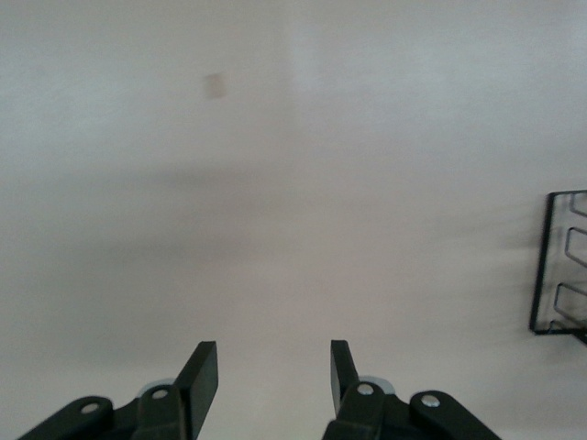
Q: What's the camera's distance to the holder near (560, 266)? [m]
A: 0.527 m.
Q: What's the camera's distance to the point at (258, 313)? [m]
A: 0.555 m.
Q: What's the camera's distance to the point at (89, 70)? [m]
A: 0.456 m.
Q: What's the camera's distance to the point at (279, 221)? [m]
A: 0.512 m.
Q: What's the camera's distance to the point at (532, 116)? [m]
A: 0.468 m.
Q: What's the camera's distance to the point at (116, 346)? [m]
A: 0.574 m.
